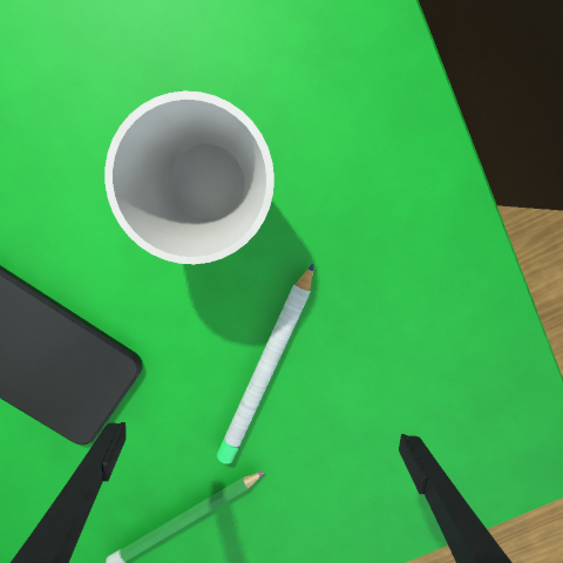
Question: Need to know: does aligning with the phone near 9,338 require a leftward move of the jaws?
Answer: yes

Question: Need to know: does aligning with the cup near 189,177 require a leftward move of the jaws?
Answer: yes

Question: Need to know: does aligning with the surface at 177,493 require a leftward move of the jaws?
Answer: yes

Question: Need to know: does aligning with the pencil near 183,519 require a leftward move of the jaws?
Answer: yes

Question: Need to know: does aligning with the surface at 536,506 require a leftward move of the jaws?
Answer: no

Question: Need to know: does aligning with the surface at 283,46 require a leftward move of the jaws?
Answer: no

